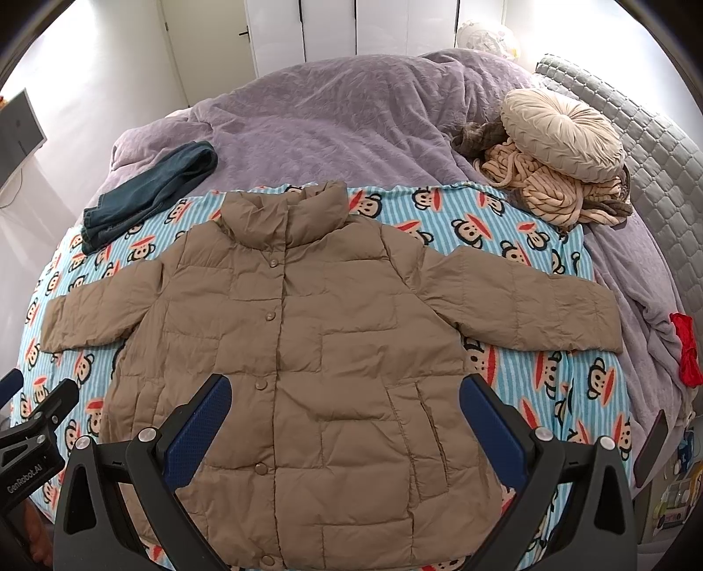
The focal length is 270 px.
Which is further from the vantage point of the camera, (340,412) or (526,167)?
(526,167)

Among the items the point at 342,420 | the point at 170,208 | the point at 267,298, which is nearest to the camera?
the point at 342,420

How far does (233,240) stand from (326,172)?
29.1 centimetres

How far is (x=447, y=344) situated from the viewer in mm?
340

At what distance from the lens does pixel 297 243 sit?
1.453 feet

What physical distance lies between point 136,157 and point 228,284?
0.799 metres

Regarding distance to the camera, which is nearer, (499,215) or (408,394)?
(408,394)

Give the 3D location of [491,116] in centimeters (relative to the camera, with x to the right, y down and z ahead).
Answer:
(45.0, -56.2, 60.2)

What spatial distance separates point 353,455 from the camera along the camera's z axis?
0.868ft

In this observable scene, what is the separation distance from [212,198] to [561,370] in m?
0.772

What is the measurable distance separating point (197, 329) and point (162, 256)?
18.8cm

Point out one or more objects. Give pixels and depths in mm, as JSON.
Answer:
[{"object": "puffer jacket", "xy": [308, 352], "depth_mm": 343}]

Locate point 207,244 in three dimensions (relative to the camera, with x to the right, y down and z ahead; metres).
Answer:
(-0.241, -0.095, 0.422)

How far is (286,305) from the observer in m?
0.389

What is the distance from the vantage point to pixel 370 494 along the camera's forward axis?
0.237 metres

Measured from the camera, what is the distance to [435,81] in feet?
1.887

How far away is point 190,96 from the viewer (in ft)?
6.204

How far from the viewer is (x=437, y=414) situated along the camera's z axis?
0.954 feet
